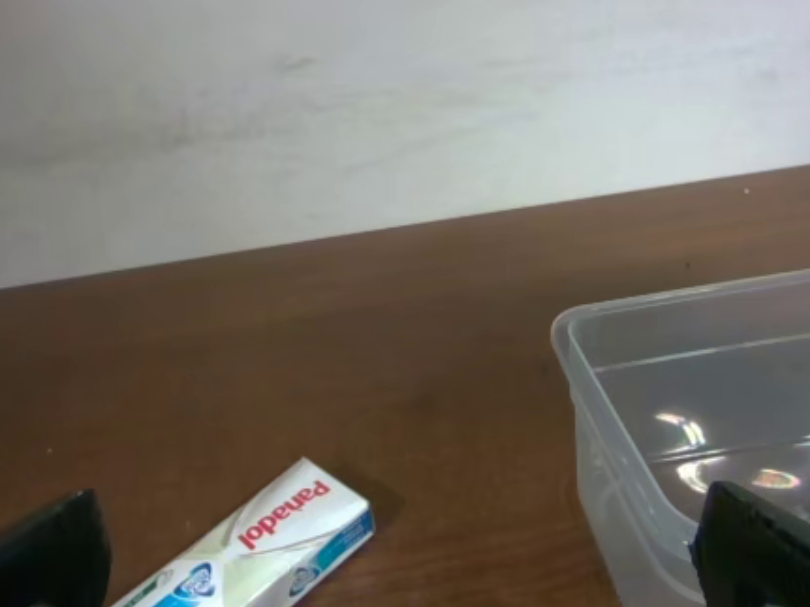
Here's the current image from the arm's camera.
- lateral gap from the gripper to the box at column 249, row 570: 67 millimeters to the left
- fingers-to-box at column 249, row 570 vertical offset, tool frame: 141 millimeters down
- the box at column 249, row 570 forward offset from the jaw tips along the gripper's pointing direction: 109 millimeters
